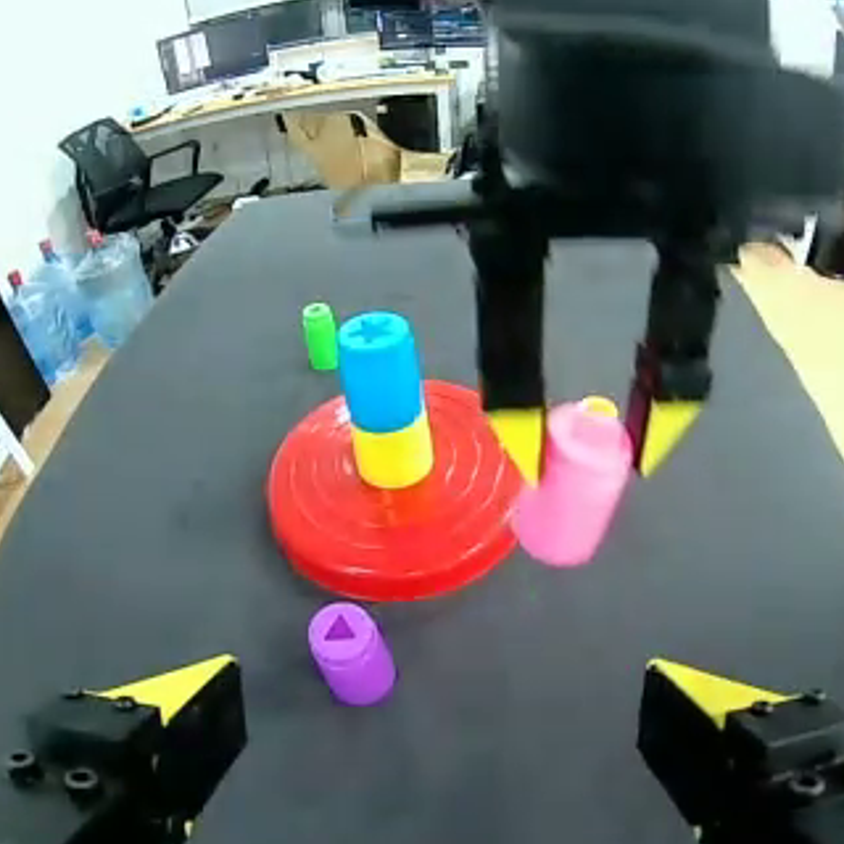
If you cropped inward from the right edge of this photo, which would be cut off first, the pink cylinder at pixel x=573, y=483 or the green cylinder at pixel x=323, y=336?
the pink cylinder
If you rotated the image a full 360 degrees, which side of the pink cylinder at pixel x=573, y=483 would the green cylinder at pixel x=323, y=336 be on, right or left?
left
When rendering a z-buffer whose values increase with distance from the camera, which has the larger value, the green cylinder at pixel x=323, y=336 or the pink cylinder at pixel x=573, y=483?
the green cylinder
